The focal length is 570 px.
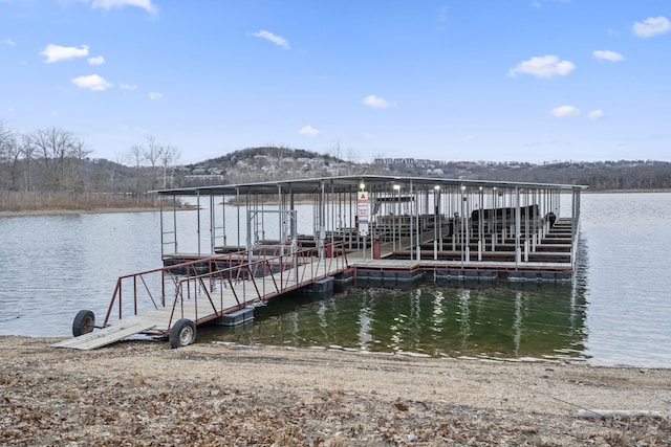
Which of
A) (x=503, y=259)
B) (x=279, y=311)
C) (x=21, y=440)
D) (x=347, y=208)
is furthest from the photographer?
(x=347, y=208)

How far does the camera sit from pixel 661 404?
7.16 meters

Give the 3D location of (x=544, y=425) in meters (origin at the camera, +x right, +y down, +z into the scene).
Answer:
(2.24, 2.17, 6.09)

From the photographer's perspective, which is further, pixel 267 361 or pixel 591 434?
pixel 267 361

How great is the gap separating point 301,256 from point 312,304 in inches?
197

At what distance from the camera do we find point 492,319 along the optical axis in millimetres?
13891

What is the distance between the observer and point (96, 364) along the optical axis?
8.63 m

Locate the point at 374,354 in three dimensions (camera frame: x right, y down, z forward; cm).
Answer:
(74, 246, 1067)

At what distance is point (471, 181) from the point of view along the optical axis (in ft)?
69.4

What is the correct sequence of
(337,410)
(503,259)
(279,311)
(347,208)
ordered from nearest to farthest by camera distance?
(337,410) → (279,311) → (503,259) → (347,208)

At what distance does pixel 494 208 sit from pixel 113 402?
80.8ft

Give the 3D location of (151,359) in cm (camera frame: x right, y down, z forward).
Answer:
(-300, 223, 928)

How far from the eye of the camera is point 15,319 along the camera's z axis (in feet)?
47.5

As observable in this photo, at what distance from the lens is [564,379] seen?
8.54 m

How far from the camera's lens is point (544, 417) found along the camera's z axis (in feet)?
21.0

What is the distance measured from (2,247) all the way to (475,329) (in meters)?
29.1

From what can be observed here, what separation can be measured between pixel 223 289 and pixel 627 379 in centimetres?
1072

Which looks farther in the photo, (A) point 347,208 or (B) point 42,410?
(A) point 347,208

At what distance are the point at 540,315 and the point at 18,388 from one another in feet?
38.3

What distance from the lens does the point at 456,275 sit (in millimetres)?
19594

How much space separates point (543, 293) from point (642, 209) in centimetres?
6117

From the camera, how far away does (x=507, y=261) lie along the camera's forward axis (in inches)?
872

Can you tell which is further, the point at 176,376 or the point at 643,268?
the point at 643,268
